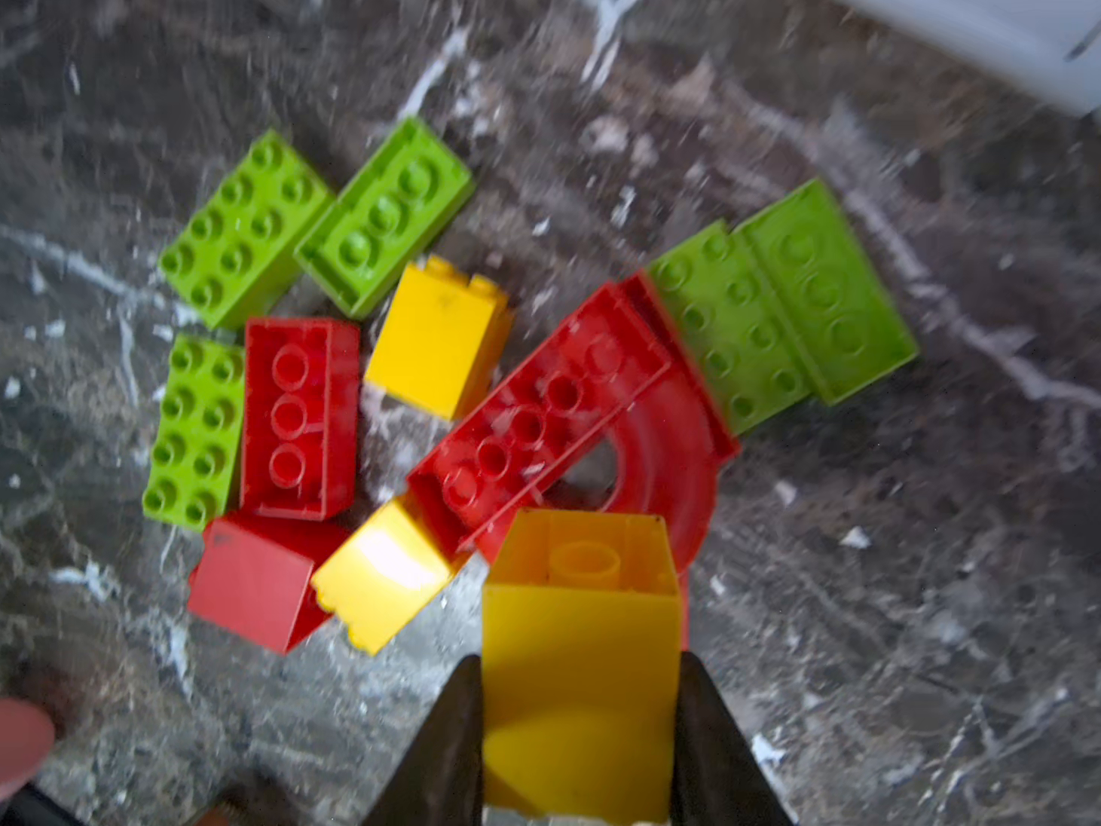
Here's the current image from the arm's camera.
> Quick check: the yellow brick at <389, 570> wider than 2.3 centimeters? Answer in JSON.
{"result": true}
> Which one is more distant from the lens: the studs-up lime brick at <203, 403> or the yellow lego at <579, 595>? Answer in JSON.
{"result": "studs-up lime brick"}
> What's the range from the camera to the yellow brick at <389, 570>? Use cm. Answer in JSON.
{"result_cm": 16.4}
